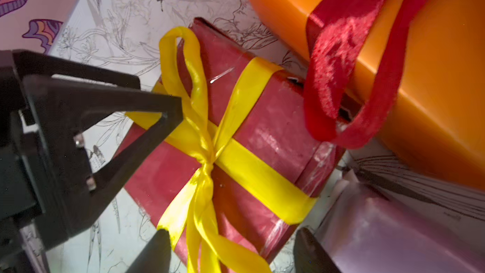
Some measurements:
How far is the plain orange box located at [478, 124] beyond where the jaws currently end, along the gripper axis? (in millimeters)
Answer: 8 mm
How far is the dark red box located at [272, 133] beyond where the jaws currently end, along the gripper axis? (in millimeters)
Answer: 61 mm
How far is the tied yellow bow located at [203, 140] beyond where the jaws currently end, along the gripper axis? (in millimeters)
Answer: 64 mm
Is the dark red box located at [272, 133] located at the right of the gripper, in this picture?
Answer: yes
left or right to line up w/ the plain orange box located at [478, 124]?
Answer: right
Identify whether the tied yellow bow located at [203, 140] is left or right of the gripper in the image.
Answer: left
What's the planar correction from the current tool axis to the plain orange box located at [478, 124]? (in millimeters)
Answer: right: 85 mm / up: 47 mm
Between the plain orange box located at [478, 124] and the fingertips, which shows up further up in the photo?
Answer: the plain orange box located at [478, 124]
